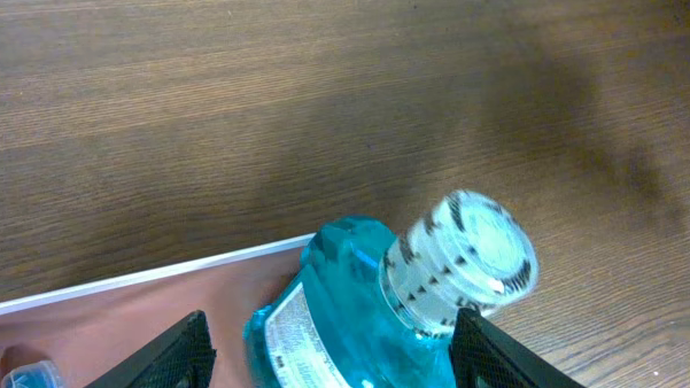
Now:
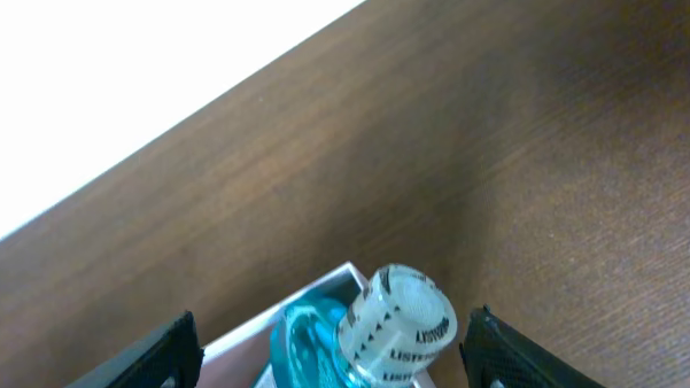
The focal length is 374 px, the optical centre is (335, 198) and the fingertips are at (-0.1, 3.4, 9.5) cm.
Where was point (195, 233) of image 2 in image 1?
[113, 127]
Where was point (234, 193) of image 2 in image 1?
[174, 100]
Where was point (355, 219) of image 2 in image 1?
[303, 176]
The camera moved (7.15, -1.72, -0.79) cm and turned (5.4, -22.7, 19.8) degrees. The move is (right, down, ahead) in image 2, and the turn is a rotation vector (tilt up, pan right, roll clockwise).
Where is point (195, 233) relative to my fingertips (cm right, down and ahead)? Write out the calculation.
Match in image 1: (113, 127)
Lens distortion: small
With the camera's turn undone = (113, 127) rotated by (-5.4, 22.7, -19.8) degrees = (277, 215)
Disparity in x = 277 - 195 = 82 px
Pixels from centre = 277 - 335 = -58 px
Depth = (focal length × move right - pixels from centre × move ahead) / disparity = (374 × 7.15 - (-58) × (-0.79)) / 82 = (2674.1 - 45.82) / 82 = 2628.28 / 82 = 32.1 cm
Right of the camera = (x - centre x) × depth / focal length = (195 - 335) × 32.1 / 374 = -12.0 cm
Down from the camera = (y - centre y) × depth / focal length = (233 - 198) × 32.1 / 374 = 3.0 cm
Offset = (right, down, depth) - fingertips = (-12.0, 3.0, 32.1) - (-0.1, 3.4, 9.5) = (-11.9, -0.4, 22.6) cm
Between the fingers? no
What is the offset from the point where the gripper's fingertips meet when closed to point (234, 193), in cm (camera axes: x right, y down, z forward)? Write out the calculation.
Match in image 1: (174, 100)
Lens distortion: small
With the camera's turn undone = (174, 100) rotated by (-5.4, 22.7, -19.8) degrees = (315, 174)
Disparity in x = 315 - 234 = 81 px
Pixels from centre = 315 - 335 = -20 px
Depth = (focal length × move right - pixels from centre × move ahead) / disparity = (374 × 7.15 - (-20) × (-0.79)) / 81 = (2674.1 - 15.8) / 81 = 2658.3 / 81 = 32.8 cm
Right of the camera = (x - centre x) × depth / focal length = (234 - 335) × 32.8 / 374 = -8.9 cm
Down from the camera = (y - centre y) × depth / focal length = (193 - 198) × 32.8 / 374 = -0.4 cm
Offset = (right, down, depth) - fingertips = (-8.9, -0.4, 32.8) - (-0.1, 3.4, 9.5) = (-8.8, -3.8, 23.3) cm
Between the fingers? no
